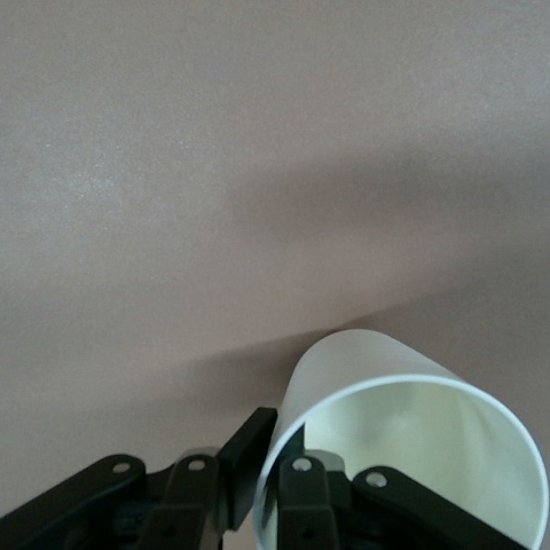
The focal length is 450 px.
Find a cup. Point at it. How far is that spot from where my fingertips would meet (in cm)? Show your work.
Where the fingertips would meet: pixel (273, 447), depth ≈ 16.4 cm
Cup: pixel (372, 401), depth ≈ 20.7 cm
Ahead = object depth − fingertip depth = 20.7 − 16.4 = 4.3 cm
Right of the fingertips ≈ 4.4 cm
Down from the fingertips ≈ -0.6 cm
Total distance = √(ahead² + right² + down²) = √(4.3² + 4.4² + (-0.6)²) = 6.2 cm
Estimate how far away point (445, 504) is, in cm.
10.1
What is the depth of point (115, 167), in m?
0.186
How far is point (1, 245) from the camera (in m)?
0.190
